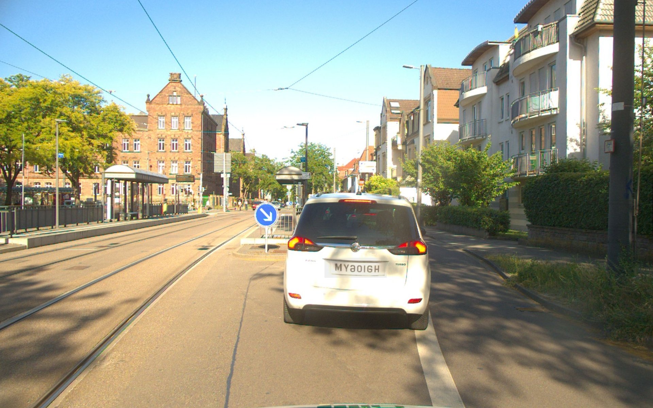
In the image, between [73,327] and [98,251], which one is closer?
[73,327]

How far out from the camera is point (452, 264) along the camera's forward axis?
14.4 m

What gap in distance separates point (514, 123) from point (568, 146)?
4.90 meters

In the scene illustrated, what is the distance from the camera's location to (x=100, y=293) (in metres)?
9.17

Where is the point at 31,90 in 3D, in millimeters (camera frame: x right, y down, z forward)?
(-29055, -10177, 53122)

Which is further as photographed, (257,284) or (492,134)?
(492,134)

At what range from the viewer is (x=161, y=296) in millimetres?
8895

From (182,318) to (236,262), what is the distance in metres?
7.16

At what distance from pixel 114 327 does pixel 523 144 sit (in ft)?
89.8

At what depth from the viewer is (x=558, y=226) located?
1714 centimetres

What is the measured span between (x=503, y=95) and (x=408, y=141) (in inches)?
1143

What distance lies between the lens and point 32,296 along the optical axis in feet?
29.1

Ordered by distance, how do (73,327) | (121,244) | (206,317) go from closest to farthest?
(73,327)
(206,317)
(121,244)

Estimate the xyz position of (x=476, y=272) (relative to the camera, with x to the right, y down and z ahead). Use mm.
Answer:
(3377, 1596, 12838)

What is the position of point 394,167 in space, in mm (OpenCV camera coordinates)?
(7586, -3867, 67046)

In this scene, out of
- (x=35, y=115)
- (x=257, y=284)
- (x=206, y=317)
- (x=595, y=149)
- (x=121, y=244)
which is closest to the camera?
(x=206, y=317)

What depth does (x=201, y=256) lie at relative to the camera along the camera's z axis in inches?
599

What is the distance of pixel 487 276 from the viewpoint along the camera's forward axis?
1219 cm

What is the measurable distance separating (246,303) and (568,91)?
21482 mm

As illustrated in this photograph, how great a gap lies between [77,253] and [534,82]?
23051 millimetres

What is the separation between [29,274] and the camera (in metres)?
11.6

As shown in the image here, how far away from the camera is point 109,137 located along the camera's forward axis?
5814 cm

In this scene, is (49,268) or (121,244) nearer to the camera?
(49,268)
